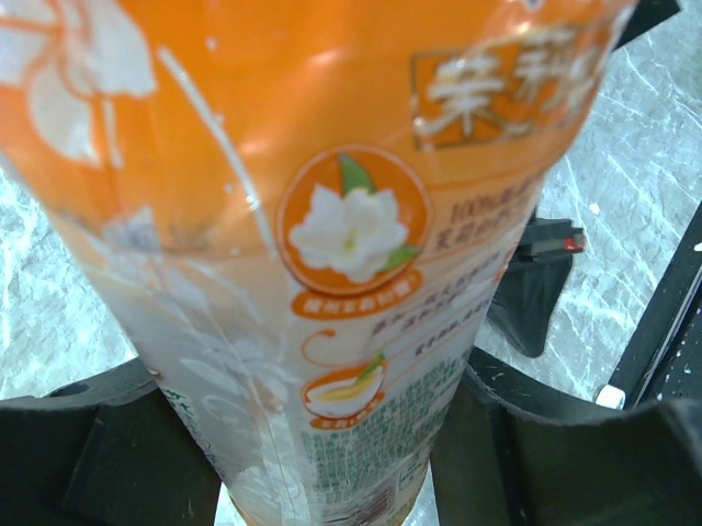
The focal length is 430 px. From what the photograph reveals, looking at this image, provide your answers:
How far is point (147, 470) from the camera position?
8.2 centimetres

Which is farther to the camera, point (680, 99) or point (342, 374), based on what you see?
point (680, 99)

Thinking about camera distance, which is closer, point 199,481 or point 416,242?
point 416,242

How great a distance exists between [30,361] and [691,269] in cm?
51.6

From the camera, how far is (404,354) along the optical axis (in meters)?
0.065

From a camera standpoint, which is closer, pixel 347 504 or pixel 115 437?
pixel 115 437

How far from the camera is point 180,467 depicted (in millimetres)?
95

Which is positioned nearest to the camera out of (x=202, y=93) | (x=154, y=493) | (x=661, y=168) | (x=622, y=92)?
(x=202, y=93)

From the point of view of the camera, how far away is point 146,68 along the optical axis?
42 mm

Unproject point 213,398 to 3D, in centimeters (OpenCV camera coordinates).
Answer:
(-2.3, 2.2, 7.2)

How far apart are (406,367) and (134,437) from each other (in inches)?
2.00

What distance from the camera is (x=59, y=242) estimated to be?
1.080ft

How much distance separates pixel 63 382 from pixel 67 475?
11.43 inches

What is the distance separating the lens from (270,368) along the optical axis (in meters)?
0.061

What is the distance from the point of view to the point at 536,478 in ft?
0.203

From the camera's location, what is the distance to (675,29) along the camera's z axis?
43.1 centimetres

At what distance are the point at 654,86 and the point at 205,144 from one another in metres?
0.502

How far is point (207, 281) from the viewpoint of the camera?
0.051m

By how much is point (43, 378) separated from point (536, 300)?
0.344 meters

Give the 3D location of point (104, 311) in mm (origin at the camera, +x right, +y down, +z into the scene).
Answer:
(-180, 34, 314)

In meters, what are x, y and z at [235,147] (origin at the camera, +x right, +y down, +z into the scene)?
(-0.012, -0.012, 0.044)

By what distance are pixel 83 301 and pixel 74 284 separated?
17 mm

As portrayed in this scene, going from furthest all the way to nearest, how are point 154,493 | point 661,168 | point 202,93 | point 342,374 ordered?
point 661,168, point 154,493, point 342,374, point 202,93
